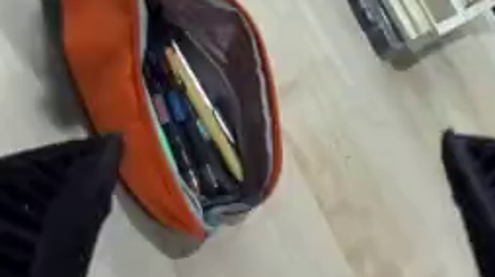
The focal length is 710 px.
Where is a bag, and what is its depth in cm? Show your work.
Pixel: (160, 43)
Endpoints: (92, 123), (255, 32)
Apparent size = √((255 - 92)² + (123 - 32)²) = 187 px
Physical size ≈ 13.1 cm
Distance from the camera = focal length × physical size / apparent size = 710 × 13.1 / 187 = 49.7 cm
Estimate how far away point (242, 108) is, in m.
0.516
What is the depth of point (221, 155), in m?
0.537
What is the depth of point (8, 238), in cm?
13.7
